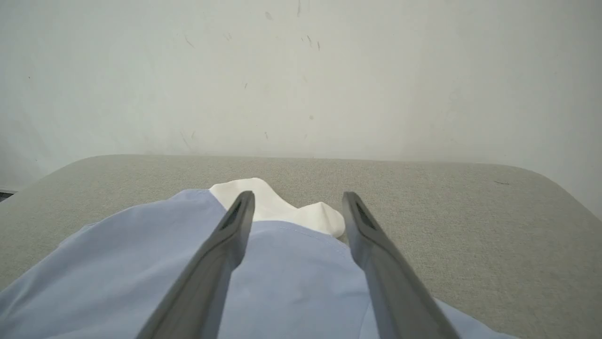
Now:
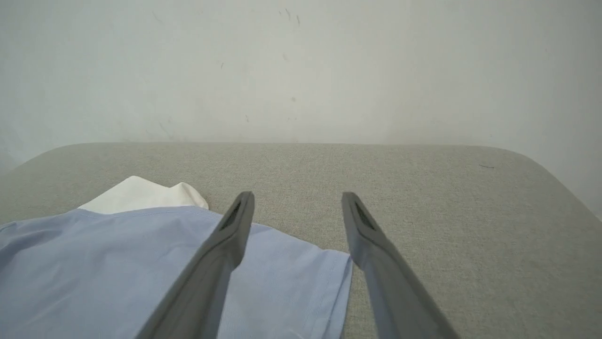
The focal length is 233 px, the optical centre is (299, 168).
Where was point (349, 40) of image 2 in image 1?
[366, 63]
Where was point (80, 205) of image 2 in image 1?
[112, 210]
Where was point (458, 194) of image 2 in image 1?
[475, 208]
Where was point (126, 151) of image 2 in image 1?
[153, 162]
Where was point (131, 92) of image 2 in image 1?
[159, 108]
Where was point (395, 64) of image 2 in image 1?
[409, 85]
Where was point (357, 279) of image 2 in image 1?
hidden
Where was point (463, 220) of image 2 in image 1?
[481, 232]
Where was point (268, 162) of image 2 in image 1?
[288, 174]
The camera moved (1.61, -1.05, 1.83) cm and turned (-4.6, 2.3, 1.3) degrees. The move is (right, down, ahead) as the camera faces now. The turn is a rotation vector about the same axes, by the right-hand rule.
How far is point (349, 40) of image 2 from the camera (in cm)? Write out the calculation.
In image 1: (366, 63)
Lens distortion: small
Without the rotation = (366, 63) rotated by (4.6, -2.3, -1.3) degrees = (356, 39)
Disparity in x = 356 - 349 = 7 px, too small to triangulate
Depth: about 43.4 cm
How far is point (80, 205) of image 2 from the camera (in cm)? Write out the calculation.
In image 1: (112, 210)
Lens distortion: too large to triangulate
Depth: about 32.0 cm
